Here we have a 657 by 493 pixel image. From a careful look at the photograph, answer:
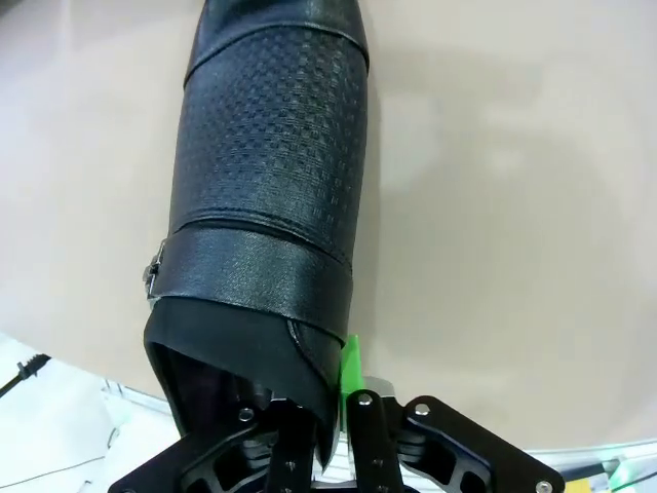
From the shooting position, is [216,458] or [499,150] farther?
[499,150]

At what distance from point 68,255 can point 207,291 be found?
0.738ft

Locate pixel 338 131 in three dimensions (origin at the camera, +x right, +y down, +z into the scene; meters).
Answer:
(0.003, -0.044, 0.131)

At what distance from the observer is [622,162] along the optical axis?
13.9 centimetres

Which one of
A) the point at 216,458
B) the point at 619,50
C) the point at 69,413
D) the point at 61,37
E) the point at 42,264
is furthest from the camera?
the point at 69,413

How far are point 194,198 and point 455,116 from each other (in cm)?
11.7

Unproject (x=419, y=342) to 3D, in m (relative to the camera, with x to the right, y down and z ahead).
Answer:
(0.051, 0.050, 0.201)

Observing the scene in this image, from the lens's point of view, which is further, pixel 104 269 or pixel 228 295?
pixel 104 269

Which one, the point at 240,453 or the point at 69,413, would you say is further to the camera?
the point at 69,413

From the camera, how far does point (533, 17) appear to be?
127mm

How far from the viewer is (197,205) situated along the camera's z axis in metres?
0.115

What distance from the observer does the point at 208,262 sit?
0.105 m

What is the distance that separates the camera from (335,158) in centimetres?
13.0

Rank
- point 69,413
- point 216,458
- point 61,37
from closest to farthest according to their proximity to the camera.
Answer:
1. point 216,458
2. point 61,37
3. point 69,413

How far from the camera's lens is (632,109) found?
12.7cm

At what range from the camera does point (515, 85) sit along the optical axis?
0.141 m

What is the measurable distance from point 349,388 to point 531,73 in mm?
153

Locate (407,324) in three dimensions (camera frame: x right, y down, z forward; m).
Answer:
(0.043, 0.038, 0.199)

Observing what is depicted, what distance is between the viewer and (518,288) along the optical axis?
17.6 cm

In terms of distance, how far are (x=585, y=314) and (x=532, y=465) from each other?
0.138 metres

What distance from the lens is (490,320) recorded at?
186 mm

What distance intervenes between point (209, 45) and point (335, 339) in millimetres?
128

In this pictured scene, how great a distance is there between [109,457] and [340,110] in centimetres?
56.8
